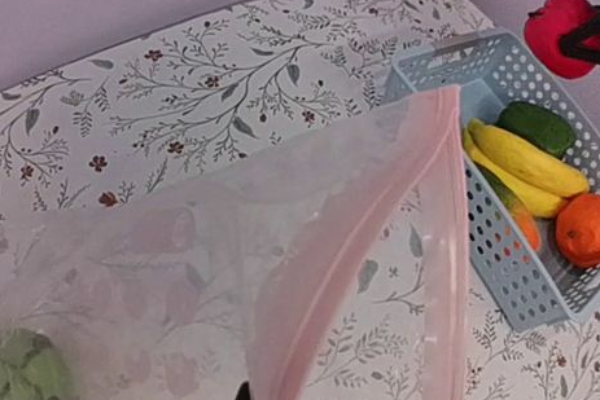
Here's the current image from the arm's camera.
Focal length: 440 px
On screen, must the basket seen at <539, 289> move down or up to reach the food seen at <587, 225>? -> up
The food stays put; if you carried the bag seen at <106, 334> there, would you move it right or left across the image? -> right
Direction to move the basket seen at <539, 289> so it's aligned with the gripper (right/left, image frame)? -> left
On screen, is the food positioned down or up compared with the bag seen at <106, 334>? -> up
